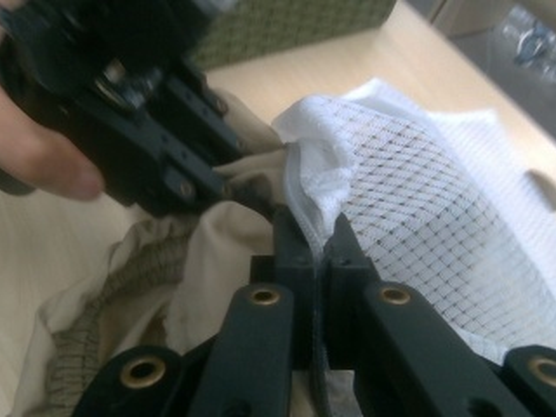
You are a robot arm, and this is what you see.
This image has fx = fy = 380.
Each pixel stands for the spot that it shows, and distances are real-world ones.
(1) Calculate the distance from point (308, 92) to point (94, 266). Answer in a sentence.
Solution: In the real scene, point (308, 92) and point (94, 266) are separated by 246 mm, point to point.
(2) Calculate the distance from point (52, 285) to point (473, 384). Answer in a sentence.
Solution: In the real scene, point (52, 285) and point (473, 384) are separated by 244 mm, point to point.
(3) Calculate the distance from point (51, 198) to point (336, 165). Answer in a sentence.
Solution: In the real scene, point (51, 198) and point (336, 165) are separated by 223 mm, point to point.
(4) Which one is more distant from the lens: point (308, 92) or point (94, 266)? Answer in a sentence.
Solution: For point (308, 92) versus point (94, 266), the deeper object is point (308, 92).
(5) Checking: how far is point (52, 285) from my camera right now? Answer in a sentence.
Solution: The range from the camera to point (52, 285) is 229 mm.
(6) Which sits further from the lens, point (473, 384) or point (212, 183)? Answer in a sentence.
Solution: As for point (212, 183) and point (473, 384), the farther away is point (212, 183).
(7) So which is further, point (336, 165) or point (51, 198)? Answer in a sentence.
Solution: Depth comparison of point (336, 165) and point (51, 198): the farther is point (51, 198).
